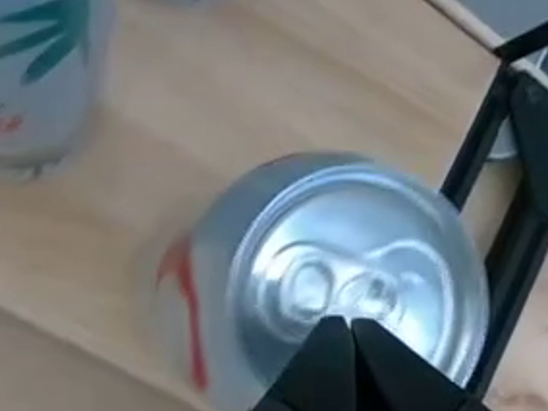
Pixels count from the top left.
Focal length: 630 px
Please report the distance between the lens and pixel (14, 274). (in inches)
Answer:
8 in
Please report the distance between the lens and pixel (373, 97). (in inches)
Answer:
10 in
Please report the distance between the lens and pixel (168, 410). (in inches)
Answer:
10 in
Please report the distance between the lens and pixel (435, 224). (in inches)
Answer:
4 in
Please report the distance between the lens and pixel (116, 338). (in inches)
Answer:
8 in
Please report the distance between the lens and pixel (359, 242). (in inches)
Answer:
4 in
